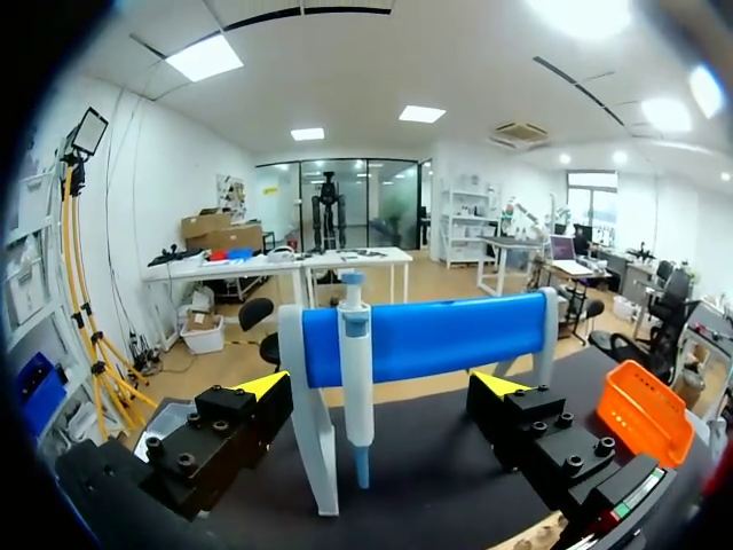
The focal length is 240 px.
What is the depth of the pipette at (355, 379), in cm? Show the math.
True span: about 2.4 cm
Edges: (342, 380), (373, 379)
Apparent span = sqrt((373 - 342)^2 + (380 - 379)^2) = 31 px
Distance from the camera = focal length * true span / apparent span = 240 * 2.4 / 31 = 18.6 cm
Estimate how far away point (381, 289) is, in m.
3.34
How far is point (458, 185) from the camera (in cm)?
418.0
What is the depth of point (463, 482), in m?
0.25
